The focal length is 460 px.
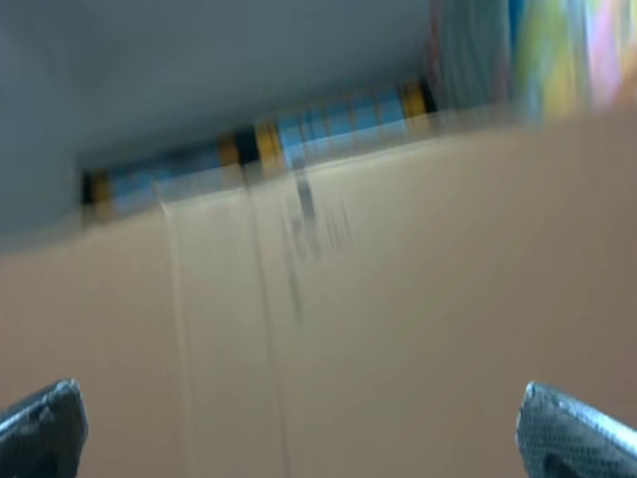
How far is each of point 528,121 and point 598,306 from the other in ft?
0.959

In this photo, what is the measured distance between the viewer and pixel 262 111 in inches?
117.20

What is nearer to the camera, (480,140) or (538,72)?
(480,140)

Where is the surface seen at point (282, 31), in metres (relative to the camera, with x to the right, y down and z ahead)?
(-0.204, -1.147, 2.499)

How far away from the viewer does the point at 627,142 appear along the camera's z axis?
67.5 centimetres

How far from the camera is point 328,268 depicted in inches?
27.43

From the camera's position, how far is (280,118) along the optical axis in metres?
3.036

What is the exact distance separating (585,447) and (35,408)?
0.093 metres

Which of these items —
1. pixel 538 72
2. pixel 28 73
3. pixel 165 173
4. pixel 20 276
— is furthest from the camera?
pixel 165 173

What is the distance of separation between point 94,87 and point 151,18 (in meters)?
0.566

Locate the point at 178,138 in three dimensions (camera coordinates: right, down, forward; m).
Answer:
(-0.945, -0.679, 3.018)

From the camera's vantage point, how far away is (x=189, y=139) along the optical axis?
10.012 feet

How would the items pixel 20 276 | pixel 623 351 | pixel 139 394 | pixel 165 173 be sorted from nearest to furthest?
pixel 623 351 → pixel 139 394 → pixel 20 276 → pixel 165 173

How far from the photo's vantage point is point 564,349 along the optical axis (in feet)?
2.000

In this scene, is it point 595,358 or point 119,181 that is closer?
point 595,358

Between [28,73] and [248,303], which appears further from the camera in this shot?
[28,73]

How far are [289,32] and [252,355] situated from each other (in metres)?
2.266

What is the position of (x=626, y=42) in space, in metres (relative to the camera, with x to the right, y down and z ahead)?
(0.542, -0.346, 0.816)

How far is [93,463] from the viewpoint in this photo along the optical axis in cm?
67.3

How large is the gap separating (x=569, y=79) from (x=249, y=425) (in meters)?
0.999

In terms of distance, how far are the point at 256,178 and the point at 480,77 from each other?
1.276 metres

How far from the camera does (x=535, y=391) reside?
9.1 centimetres

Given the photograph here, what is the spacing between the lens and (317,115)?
3007mm
